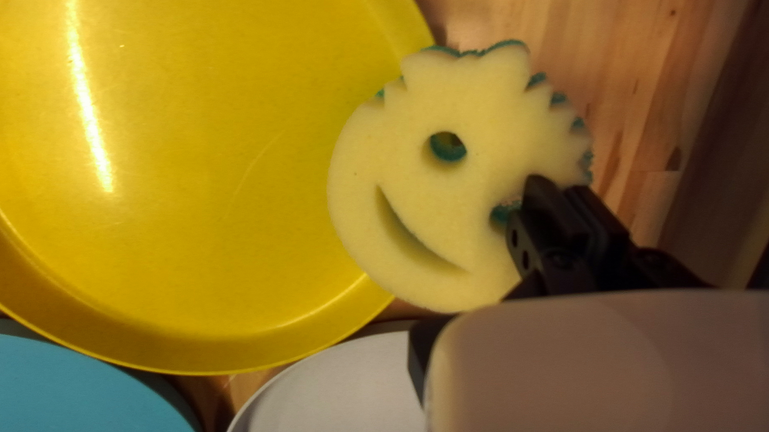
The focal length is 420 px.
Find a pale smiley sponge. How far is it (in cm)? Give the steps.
Pixel: (466, 126)
Edges: (366, 272), (545, 79)
Span in pixels = sqrt((545 - 366)^2 + (272 - 79)^2) = 263 px
Actual span: about 9.6 cm
Distance from the camera = focal length * actual span / span in pixels = 420 * 9.6 / 263 = 15.3 cm
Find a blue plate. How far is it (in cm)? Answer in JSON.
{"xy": [68, 393], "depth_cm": 27.5}
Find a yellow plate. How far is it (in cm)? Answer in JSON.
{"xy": [180, 101], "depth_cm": 20.3}
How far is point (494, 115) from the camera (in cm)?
14.2
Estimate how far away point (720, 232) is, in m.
0.281
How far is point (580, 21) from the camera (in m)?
0.212
